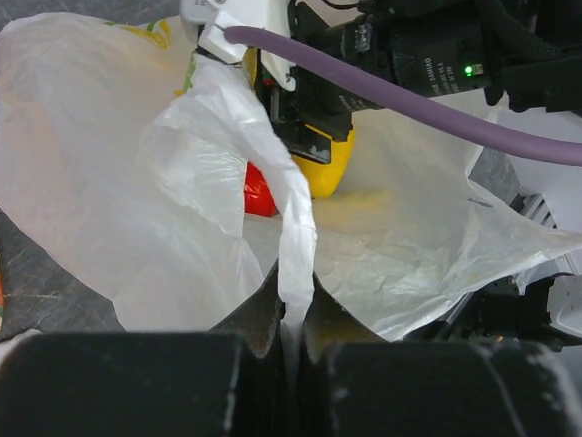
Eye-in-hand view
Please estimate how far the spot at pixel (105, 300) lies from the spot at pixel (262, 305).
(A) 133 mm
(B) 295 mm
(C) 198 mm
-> B
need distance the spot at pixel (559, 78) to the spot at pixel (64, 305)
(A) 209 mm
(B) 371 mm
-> B
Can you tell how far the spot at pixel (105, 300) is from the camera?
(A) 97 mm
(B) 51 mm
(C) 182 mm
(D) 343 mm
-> D
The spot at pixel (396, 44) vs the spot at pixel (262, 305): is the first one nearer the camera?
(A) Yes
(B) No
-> B
